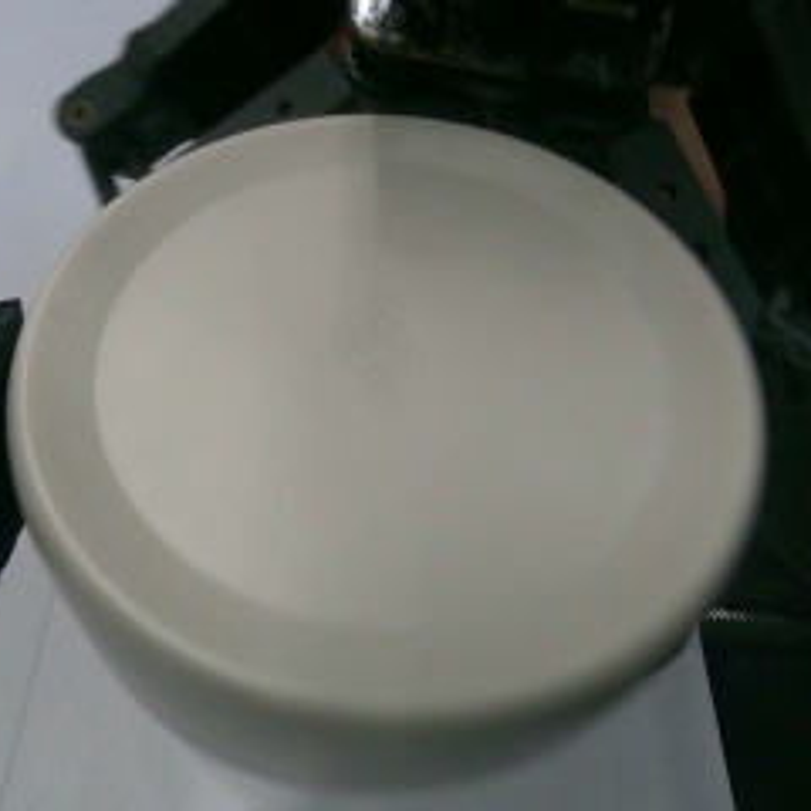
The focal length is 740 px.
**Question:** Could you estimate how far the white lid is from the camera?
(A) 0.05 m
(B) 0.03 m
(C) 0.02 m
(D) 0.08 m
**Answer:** (D)

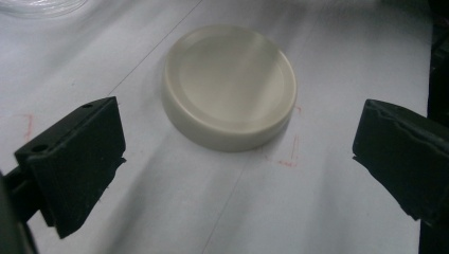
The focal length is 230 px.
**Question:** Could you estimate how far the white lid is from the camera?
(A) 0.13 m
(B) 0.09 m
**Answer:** (A)

